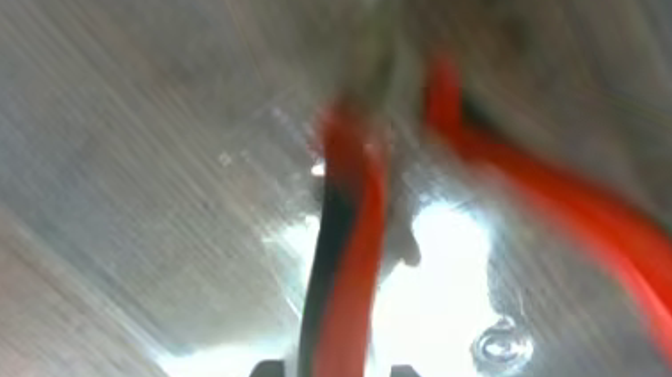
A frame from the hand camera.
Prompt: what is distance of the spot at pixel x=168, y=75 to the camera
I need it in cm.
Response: 11.9 centimeters.

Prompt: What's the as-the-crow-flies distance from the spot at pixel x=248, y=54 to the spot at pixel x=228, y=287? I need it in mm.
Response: 60 millimeters.

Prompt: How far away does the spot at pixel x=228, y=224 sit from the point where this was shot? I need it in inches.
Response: 5.3 inches.

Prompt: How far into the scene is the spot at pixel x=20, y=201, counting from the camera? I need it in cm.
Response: 13.8 centimeters.

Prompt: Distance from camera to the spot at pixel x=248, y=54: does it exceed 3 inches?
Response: Yes.

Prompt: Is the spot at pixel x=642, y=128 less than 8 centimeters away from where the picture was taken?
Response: No.

